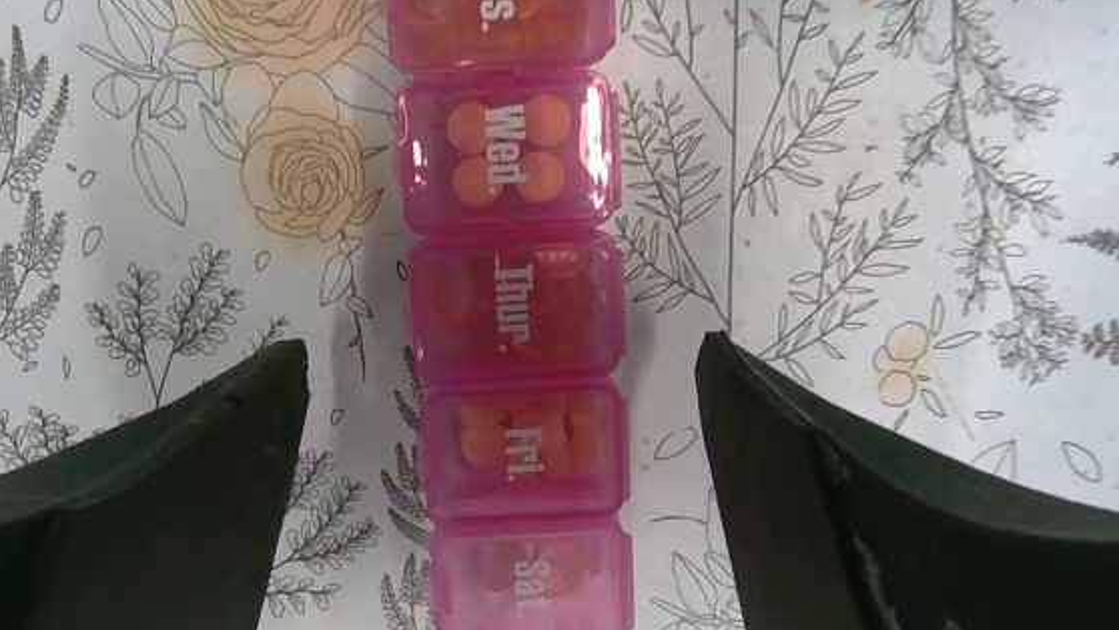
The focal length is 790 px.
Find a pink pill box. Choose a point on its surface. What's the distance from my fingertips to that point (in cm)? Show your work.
Where the fingertips would meet: at (502, 359), depth ≈ 14.9 cm
Pink pill box: at (498, 149), depth ≈ 14.0 cm
Forward = object depth − fingertip depth = 14.0 − 14.9 = -0.9 cm
Right of the fingertips ≈ -0.1 cm
Down from the fingertips ≈ -3.8 cm
Distance = √(forward² + right² + down²) = √((-0.9)² + (-0.1)² + (-3.8)²) = 3.9 cm
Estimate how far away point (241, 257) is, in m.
0.167
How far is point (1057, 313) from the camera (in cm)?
16.7
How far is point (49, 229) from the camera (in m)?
0.166
